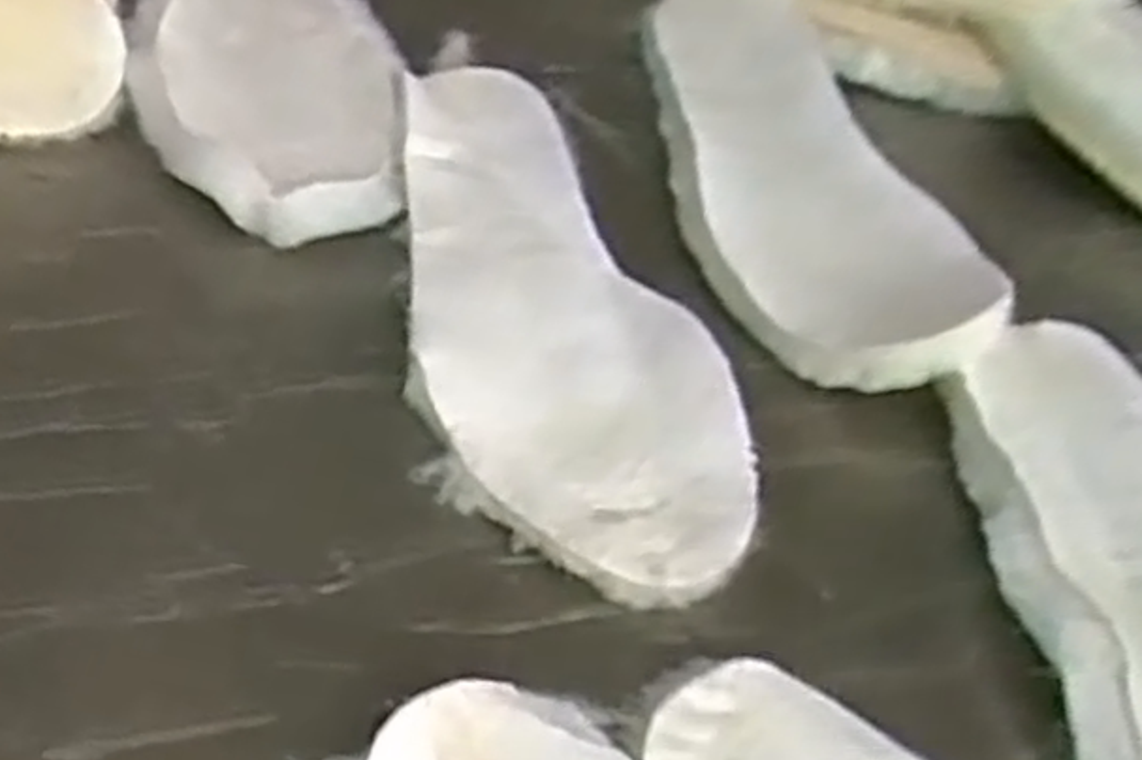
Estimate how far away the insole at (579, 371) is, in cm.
44.7
